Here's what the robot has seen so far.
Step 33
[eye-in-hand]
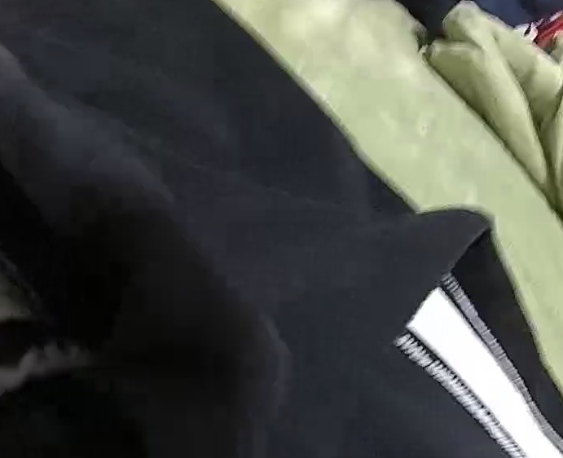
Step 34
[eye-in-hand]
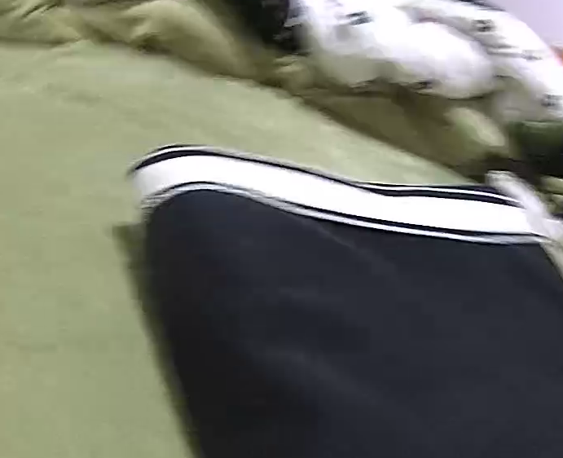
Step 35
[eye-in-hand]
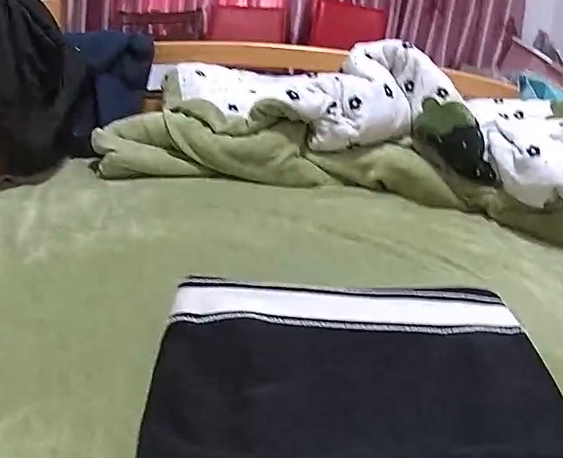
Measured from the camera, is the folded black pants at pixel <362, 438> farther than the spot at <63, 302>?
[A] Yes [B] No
B

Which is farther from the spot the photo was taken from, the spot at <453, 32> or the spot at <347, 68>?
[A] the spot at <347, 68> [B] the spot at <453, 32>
B

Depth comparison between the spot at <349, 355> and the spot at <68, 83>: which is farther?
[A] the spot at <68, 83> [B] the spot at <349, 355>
A

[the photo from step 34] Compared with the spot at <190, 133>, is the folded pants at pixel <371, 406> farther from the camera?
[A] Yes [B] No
B

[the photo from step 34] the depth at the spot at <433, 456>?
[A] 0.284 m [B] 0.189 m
B

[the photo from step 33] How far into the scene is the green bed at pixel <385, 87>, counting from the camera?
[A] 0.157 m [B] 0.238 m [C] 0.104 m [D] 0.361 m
D

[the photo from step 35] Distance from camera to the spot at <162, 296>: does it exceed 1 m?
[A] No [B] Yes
A

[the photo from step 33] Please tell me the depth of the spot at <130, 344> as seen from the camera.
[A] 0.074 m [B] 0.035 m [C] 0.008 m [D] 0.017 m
A

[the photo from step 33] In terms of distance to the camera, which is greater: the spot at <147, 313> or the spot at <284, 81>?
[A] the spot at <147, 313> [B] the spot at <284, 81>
B

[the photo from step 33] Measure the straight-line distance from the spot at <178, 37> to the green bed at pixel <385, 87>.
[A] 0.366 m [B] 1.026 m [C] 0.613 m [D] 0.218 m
D

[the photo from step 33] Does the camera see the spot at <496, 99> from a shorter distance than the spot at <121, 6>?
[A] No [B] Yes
A

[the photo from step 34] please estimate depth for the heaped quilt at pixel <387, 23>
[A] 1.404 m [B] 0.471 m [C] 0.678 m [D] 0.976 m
C

